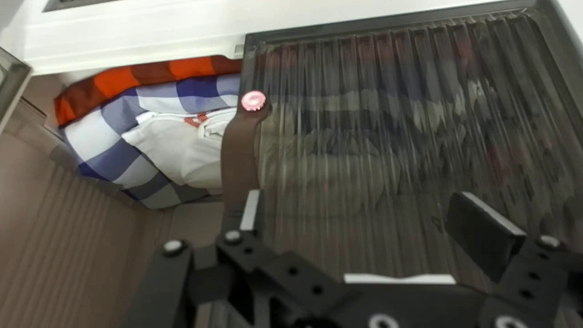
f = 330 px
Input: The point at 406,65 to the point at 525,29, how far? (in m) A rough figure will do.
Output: around 0.07 m
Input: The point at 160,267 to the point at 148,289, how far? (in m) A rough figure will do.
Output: around 0.01 m
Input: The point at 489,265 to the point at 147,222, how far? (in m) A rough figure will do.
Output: around 0.46 m
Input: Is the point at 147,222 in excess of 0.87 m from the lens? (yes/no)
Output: no
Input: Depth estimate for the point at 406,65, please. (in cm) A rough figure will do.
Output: around 24 cm
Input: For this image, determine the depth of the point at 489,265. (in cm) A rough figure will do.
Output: around 13 cm
